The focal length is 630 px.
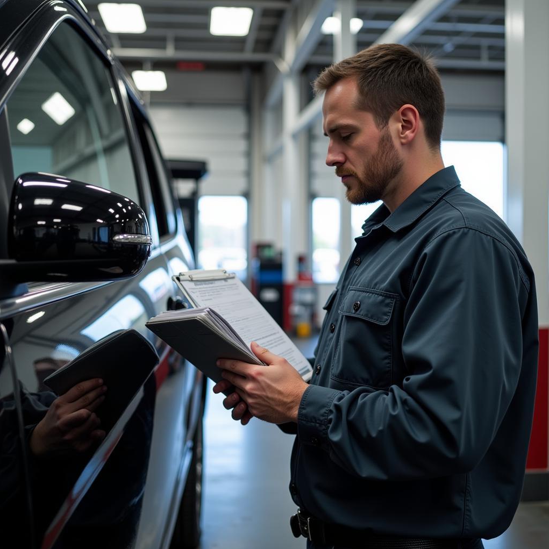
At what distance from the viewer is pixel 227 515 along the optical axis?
3.11 metres

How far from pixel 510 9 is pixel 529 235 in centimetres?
122

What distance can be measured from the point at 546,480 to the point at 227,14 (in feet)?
22.0

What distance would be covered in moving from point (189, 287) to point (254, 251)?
12.3m

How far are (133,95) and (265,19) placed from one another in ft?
30.4

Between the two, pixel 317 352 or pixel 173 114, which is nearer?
pixel 317 352

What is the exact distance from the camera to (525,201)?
3.29 meters

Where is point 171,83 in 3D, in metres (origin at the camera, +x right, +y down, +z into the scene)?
(-2.21, -4.11, 13.49)

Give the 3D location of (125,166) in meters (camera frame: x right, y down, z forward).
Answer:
(-0.60, -0.43, 2.54)

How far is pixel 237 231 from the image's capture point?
46.2 ft

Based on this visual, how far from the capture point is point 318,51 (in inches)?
464

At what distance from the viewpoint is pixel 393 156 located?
3.99ft

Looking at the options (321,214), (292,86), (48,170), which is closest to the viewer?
(48,170)

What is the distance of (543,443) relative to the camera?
11.1 ft

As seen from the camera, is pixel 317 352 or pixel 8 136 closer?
pixel 8 136

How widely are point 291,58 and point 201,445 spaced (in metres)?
8.25

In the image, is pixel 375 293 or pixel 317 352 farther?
pixel 317 352

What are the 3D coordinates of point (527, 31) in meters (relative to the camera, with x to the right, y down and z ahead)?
(1.31, -1.25, 3.25)

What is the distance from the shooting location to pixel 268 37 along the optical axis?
11744 mm

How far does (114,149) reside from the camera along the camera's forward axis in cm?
285

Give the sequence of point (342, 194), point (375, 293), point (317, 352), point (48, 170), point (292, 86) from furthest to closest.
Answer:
point (292, 86) → point (342, 194) → point (48, 170) → point (317, 352) → point (375, 293)

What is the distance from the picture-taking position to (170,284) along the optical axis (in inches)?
69.0

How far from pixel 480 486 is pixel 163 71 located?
13328 millimetres
